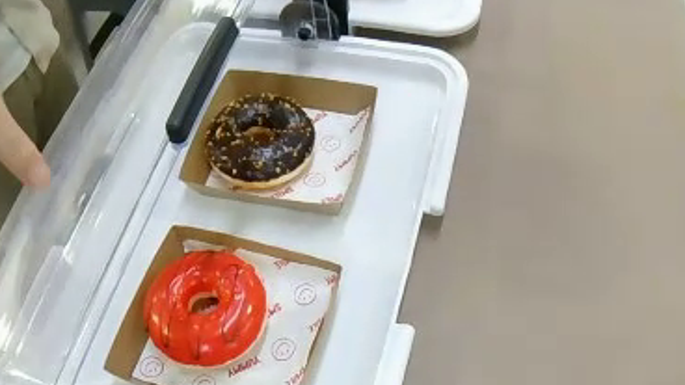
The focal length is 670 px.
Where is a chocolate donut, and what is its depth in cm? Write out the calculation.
Pixel: (261, 140)
Edges: (205, 138), (313, 138)
Apparent size = 313 - 205 = 108 px
Real size ≈ 9.0 cm
Depth = focal length · real size / apparent size = 670 · 9.0 / 108 = 55.8 cm
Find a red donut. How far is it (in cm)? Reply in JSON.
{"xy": [205, 304], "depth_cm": 50.7}
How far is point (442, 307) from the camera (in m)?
0.494
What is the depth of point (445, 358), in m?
0.476
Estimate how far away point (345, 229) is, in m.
0.531
